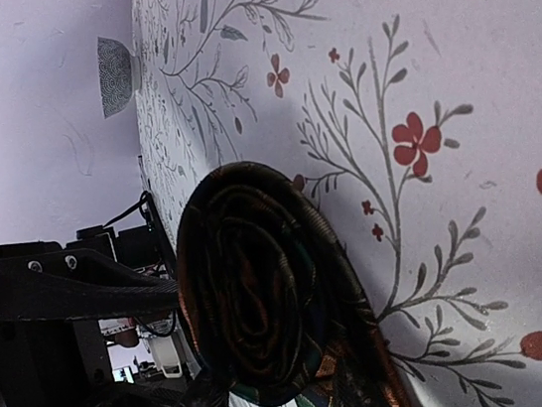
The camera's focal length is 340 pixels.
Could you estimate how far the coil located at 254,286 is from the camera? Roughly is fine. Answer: about 102 mm
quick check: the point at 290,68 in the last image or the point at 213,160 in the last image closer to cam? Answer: the point at 290,68 in the last image
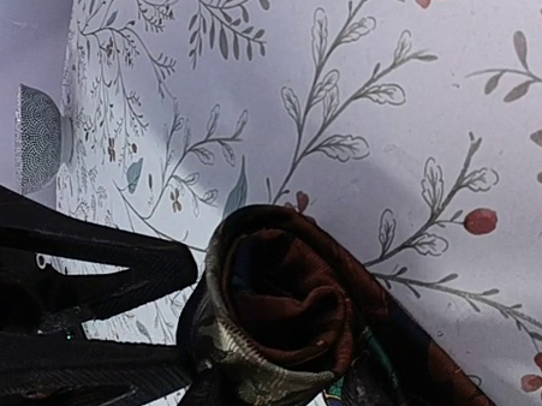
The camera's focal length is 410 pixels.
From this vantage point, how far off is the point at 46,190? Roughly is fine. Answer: about 545 mm
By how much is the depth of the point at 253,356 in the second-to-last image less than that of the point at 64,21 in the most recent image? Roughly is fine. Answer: 353 mm
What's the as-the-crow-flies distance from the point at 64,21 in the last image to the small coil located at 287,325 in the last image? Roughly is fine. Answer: about 519 mm
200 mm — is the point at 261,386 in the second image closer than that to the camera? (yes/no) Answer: yes
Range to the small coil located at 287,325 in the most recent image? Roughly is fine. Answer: about 93 mm
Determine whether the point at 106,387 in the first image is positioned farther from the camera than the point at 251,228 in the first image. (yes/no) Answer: yes
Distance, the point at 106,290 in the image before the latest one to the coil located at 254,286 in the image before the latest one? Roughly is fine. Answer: about 47 mm
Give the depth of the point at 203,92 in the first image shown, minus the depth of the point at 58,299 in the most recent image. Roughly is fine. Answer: 48 mm
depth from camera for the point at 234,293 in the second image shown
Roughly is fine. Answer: about 95 mm
